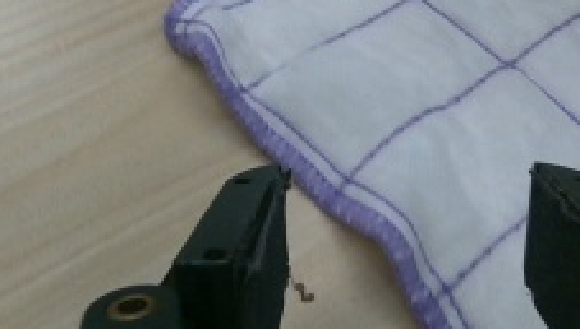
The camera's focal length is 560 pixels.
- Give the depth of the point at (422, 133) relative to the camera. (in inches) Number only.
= 6.7
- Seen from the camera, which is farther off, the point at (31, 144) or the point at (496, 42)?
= point at (496, 42)
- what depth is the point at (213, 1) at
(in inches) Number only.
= 7.8
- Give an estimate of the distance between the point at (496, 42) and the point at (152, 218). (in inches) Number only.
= 5.2
